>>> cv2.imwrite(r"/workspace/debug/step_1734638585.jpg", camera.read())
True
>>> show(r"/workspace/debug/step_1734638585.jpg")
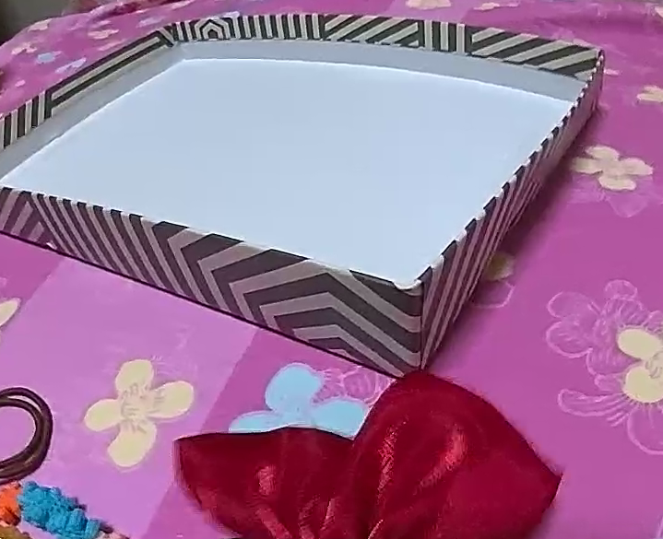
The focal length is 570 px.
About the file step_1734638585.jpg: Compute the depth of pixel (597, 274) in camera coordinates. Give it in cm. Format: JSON {"estimate_cm": 18.7}
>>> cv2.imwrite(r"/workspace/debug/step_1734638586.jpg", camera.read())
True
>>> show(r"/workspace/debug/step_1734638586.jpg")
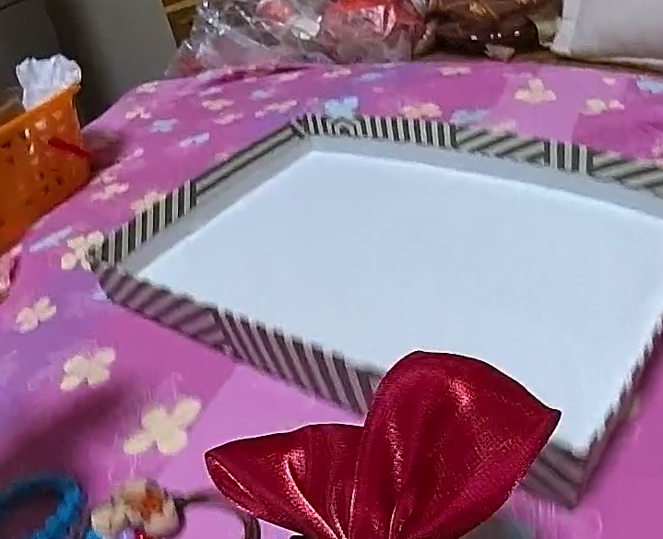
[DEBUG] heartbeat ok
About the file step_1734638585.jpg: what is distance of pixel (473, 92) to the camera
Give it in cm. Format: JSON {"estimate_cm": 31.3}
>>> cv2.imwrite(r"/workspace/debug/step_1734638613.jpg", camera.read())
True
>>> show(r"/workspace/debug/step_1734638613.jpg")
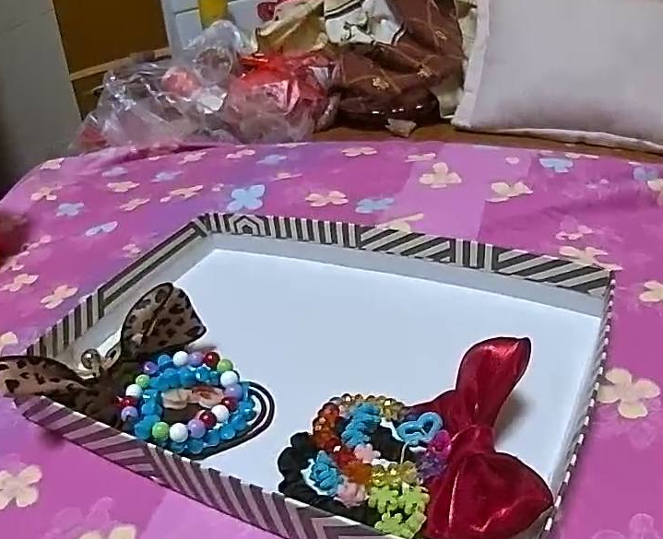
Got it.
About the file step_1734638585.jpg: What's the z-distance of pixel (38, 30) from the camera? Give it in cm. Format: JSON {"estimate_cm": 74.1}
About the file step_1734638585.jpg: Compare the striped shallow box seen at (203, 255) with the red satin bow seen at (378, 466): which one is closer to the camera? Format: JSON {"estimate": "red satin bow"}
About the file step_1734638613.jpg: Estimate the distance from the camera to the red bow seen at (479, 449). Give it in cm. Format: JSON {"estimate_cm": 23.7}
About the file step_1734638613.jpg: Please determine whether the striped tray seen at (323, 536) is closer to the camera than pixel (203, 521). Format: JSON {"estimate": true}
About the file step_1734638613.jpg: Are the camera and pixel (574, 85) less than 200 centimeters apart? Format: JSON {"estimate": true}
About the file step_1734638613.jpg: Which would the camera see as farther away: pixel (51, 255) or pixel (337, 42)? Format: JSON {"estimate": "pixel (337, 42)"}
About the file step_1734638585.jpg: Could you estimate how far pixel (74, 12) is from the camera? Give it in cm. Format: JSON {"estimate_cm": 93.2}
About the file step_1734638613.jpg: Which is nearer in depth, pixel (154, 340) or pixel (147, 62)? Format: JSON {"estimate": "pixel (154, 340)"}
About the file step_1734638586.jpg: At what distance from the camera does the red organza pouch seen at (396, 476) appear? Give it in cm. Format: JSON {"estimate_cm": 10.4}
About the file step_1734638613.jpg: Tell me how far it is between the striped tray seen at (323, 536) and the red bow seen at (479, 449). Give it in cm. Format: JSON {"estimate_cm": 8.0}
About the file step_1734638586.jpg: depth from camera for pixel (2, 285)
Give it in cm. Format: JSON {"estimate_cm": 44.3}
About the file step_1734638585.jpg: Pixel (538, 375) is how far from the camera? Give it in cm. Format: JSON {"estimate_cm": 15.6}
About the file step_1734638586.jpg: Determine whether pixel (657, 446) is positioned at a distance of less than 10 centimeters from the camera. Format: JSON {"estimate": false}
